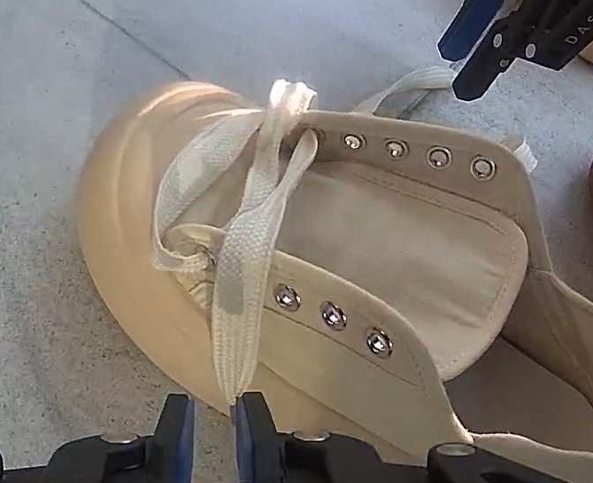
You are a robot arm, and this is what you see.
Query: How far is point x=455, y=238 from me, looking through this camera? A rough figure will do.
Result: 23cm
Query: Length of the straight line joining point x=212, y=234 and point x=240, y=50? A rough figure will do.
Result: 18cm
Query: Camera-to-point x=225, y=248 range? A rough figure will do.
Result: 21cm
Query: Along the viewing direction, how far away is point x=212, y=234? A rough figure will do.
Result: 22cm
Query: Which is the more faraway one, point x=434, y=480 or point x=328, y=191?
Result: point x=328, y=191
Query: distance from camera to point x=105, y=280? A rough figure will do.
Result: 24cm
